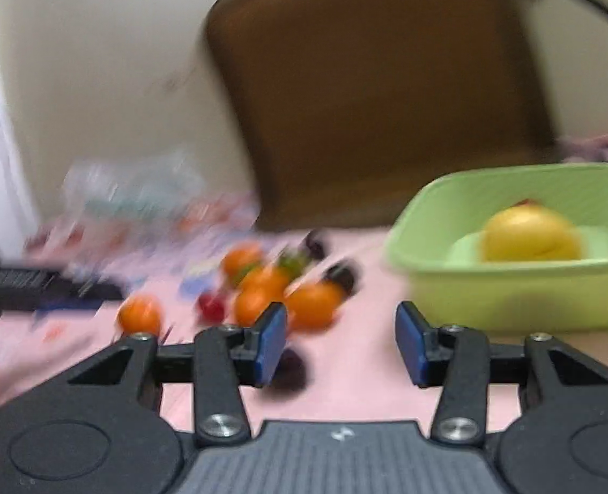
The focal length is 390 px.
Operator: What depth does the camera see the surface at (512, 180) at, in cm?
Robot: about 30.2 cm
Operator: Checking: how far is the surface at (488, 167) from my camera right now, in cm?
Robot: about 39.8 cm
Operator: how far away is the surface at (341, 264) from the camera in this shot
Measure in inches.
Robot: about 11.9 in
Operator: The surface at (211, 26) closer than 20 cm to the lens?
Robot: no
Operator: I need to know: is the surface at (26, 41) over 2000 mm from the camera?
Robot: no
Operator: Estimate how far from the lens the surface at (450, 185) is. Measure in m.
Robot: about 0.324 m
